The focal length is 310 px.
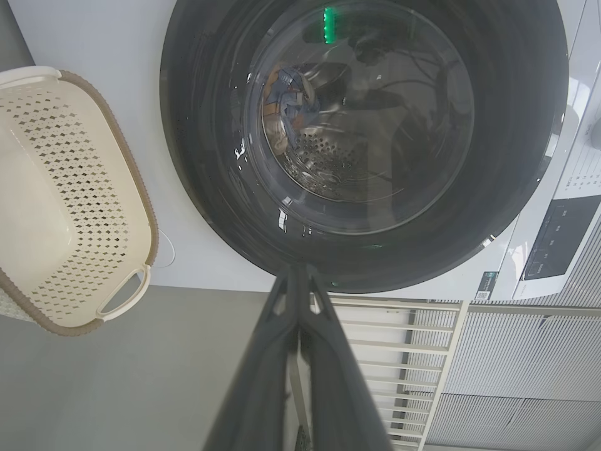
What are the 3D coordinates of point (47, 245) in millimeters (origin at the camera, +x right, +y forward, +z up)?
(-365, 439, -30)

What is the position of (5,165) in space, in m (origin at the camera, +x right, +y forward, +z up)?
(-0.379, 0.383, 0.077)

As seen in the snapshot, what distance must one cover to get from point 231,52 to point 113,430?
64.1 centimetres

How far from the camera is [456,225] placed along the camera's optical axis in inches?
15.30

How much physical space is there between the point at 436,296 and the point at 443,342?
0.164m

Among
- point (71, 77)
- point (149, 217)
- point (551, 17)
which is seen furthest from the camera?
point (149, 217)

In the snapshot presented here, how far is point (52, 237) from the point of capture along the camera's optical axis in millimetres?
447

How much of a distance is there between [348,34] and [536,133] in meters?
0.232

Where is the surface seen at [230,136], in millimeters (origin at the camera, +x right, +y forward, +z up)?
(-88, 383, 111)

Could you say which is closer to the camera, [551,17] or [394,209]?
[551,17]

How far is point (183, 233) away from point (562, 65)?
524mm

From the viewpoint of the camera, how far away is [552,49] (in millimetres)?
254

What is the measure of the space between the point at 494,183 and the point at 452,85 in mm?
124

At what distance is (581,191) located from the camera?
1.204ft

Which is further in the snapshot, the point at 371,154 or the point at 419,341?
the point at 419,341

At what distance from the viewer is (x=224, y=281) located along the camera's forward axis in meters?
0.561

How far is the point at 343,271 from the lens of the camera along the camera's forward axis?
1.425ft

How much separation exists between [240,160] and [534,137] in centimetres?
33.6

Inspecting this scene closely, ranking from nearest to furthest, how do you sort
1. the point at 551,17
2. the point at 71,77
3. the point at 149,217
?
the point at 551,17 → the point at 71,77 → the point at 149,217

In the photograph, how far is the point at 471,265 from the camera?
1.487 ft

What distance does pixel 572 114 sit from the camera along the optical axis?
1.041ft

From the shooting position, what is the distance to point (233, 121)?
38.0 cm
